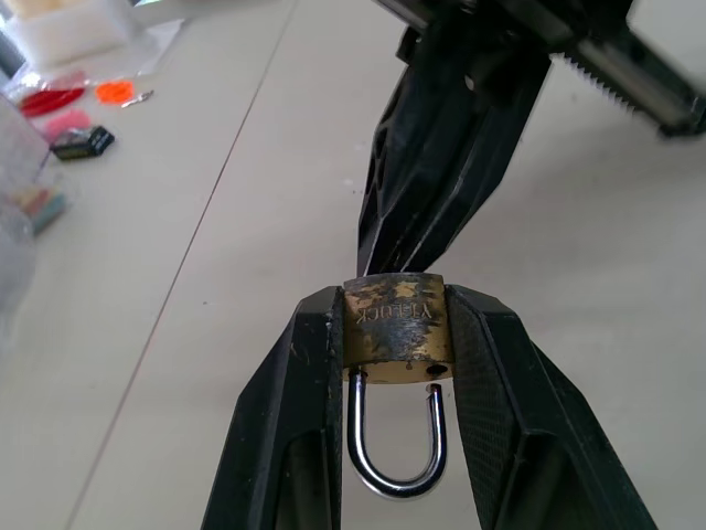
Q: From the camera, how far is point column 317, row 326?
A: 8 centimeters
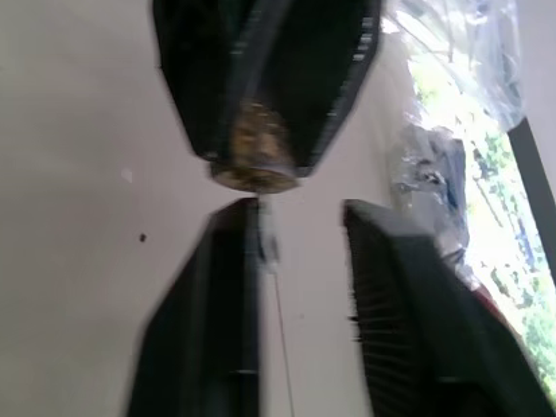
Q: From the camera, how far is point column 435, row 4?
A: 53 centimeters
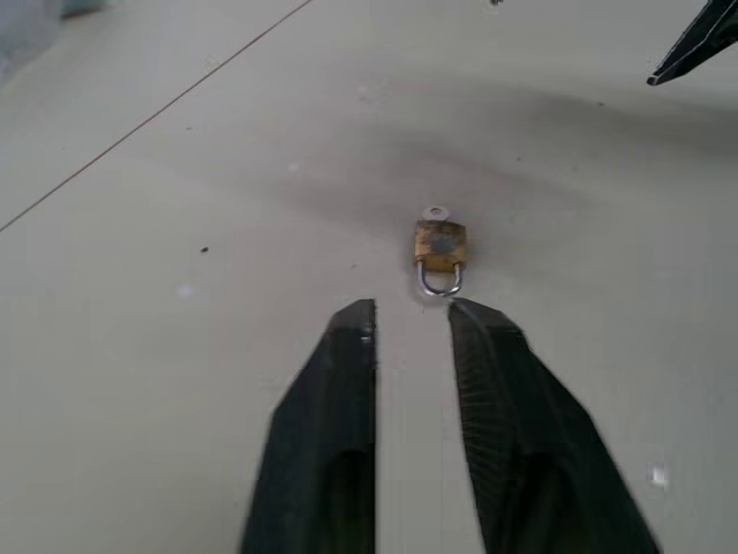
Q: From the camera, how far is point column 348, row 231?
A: 21 centimeters
